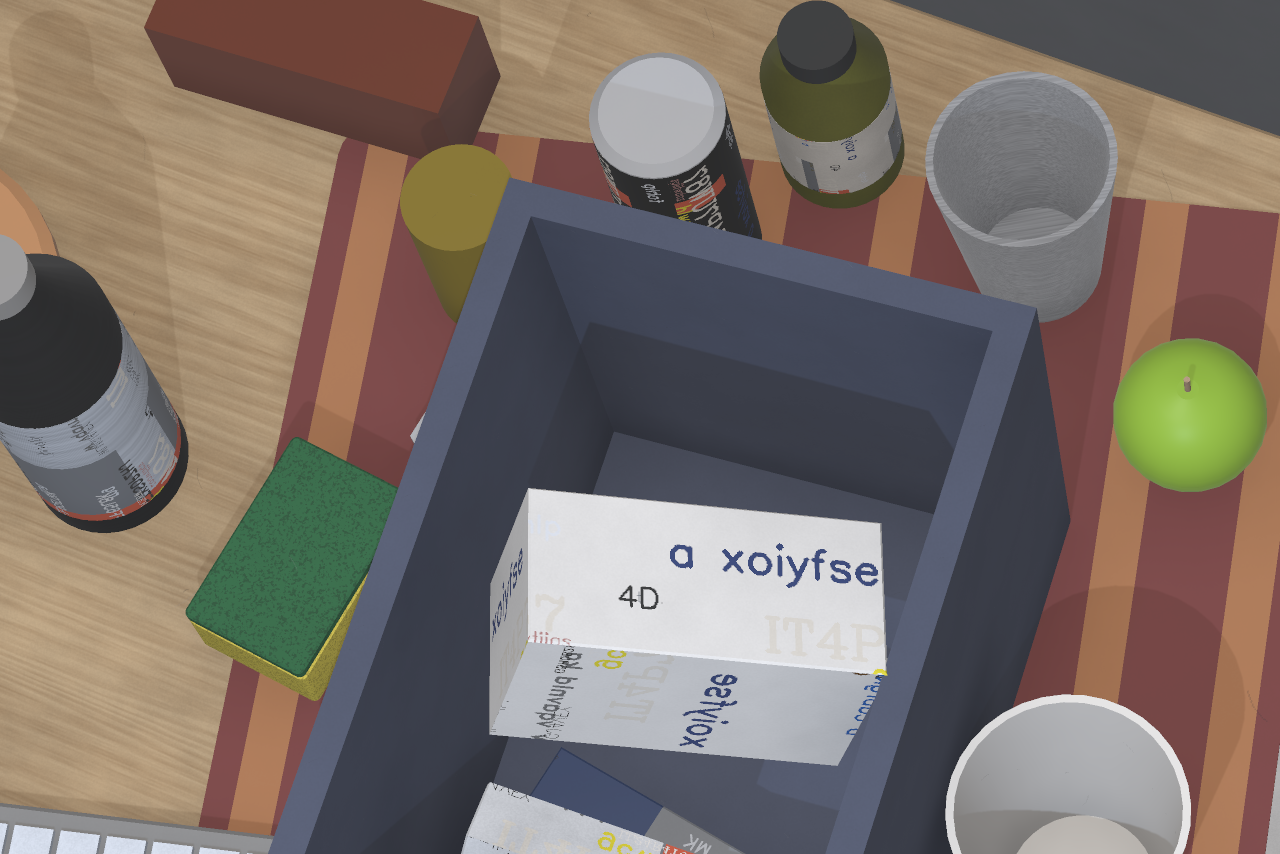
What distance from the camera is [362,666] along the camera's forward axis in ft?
5.778

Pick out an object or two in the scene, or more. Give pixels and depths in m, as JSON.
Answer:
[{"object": "box", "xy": [686, 627], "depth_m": 1.725}, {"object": "cup", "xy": [1026, 187], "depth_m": 2.011}]

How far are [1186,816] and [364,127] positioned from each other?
47.6 cm

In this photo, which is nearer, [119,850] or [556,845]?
[556,845]

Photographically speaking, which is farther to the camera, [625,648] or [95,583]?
[95,583]

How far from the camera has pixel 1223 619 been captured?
76.99 inches

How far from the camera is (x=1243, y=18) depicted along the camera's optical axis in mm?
2655

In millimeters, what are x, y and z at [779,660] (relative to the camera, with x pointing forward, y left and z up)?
(1726, -48, -81)

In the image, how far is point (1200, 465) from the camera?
6.352 ft

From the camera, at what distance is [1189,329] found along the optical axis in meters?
2.002

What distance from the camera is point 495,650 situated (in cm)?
177.4

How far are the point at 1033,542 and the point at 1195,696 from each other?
0.100 metres

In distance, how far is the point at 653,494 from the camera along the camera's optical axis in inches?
78.88

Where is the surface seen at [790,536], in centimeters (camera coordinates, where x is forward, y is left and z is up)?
(175.3, -5.3, -3.8)

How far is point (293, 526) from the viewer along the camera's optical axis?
1983 millimetres

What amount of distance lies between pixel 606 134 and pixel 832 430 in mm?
143

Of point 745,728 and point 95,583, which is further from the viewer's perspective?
point 95,583

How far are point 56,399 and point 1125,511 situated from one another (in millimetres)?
422
